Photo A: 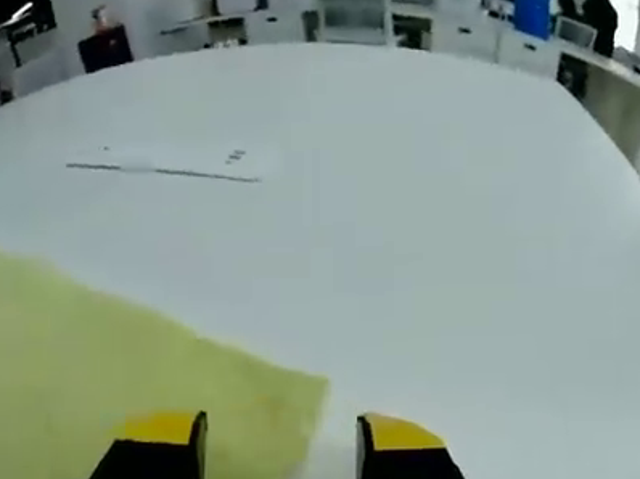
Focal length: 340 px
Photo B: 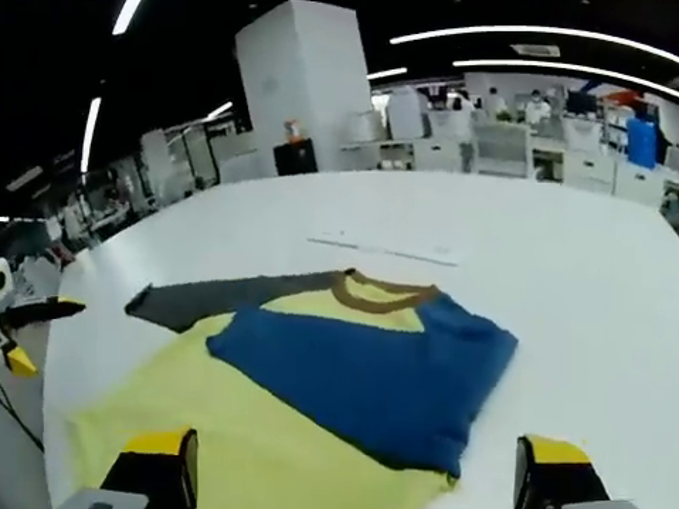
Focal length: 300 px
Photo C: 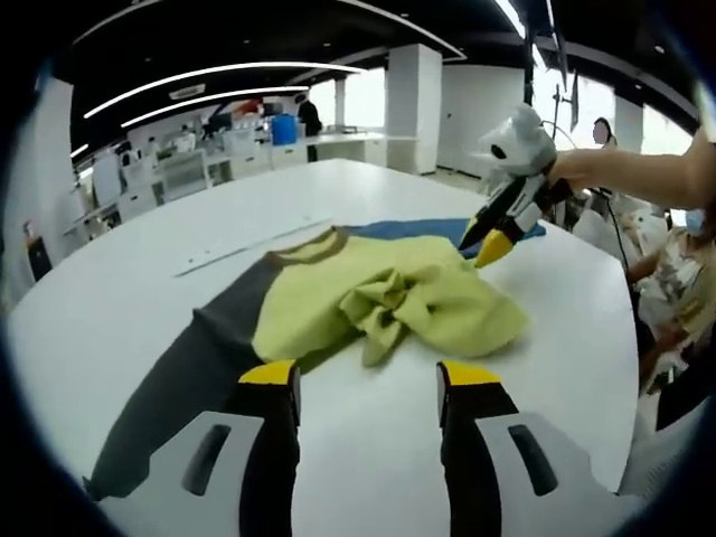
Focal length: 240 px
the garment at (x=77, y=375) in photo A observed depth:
14.5 cm
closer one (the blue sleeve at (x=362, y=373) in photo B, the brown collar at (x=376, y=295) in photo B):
the blue sleeve
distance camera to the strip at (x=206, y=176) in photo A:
29.5 cm
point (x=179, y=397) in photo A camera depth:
14.2 cm
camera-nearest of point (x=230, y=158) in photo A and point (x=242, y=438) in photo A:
point (x=242, y=438) in photo A
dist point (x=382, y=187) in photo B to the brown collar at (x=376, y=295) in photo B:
57.0 cm
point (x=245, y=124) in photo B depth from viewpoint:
329.1 cm
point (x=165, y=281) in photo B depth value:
54.9 cm
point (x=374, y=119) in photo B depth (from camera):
255.3 cm
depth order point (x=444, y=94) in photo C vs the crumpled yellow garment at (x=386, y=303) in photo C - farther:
point (x=444, y=94) in photo C
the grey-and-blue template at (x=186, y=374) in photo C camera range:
15.4 cm
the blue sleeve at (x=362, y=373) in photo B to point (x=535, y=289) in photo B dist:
23.4 cm
